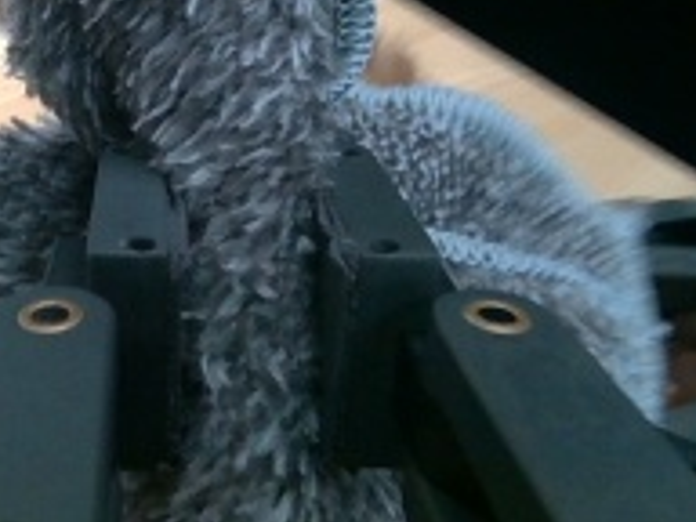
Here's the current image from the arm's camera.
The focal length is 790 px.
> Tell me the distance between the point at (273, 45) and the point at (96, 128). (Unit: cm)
Best guess: 2.8 cm.
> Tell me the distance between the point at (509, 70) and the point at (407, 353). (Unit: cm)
Best guess: 48.8 cm.
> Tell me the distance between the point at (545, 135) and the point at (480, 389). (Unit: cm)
Best guess: 44.9 cm.
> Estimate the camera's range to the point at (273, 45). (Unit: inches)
Somewhere near 3.8 in.
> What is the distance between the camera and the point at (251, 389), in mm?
Estimated at 91 mm.
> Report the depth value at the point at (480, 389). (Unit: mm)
It's roughly 71 mm from the lens.
